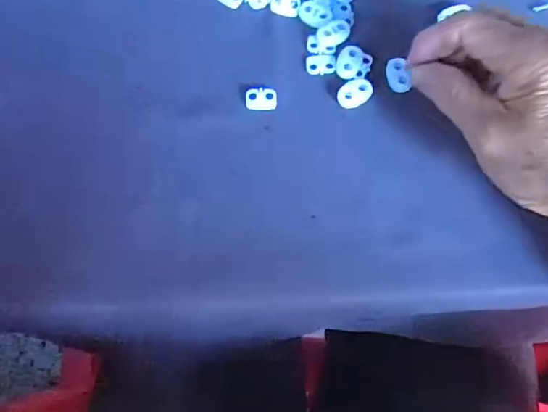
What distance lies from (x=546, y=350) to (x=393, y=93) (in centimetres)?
61.0

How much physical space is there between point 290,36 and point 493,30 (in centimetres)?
12.7

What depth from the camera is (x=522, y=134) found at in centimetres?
23.4

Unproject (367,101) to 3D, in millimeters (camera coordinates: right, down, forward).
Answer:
(57, -64, 304)

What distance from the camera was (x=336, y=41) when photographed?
310 millimetres

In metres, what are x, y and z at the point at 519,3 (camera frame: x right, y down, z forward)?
(0.162, -0.133, 0.327)

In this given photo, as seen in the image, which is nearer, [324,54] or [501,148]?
[501,148]

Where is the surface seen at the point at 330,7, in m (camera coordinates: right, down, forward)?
(0.036, -0.128, 0.319)

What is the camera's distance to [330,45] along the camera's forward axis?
1.020ft

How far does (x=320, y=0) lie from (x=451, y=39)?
0.104 m

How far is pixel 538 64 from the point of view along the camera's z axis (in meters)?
0.224

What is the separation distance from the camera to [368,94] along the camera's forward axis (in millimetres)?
304

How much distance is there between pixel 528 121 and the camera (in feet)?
0.758

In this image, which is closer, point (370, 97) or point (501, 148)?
point (501, 148)

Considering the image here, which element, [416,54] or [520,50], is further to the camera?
[416,54]

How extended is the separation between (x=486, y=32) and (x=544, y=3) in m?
0.124

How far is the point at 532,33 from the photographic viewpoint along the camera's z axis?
228mm

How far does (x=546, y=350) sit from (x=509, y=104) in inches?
24.89

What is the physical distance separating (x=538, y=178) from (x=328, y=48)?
0.484 feet

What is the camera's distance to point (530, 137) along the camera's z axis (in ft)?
0.760

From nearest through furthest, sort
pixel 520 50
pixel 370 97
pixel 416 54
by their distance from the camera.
1. pixel 520 50
2. pixel 416 54
3. pixel 370 97

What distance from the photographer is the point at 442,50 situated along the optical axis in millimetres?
258

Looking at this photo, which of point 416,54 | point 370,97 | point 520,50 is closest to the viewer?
point 520,50
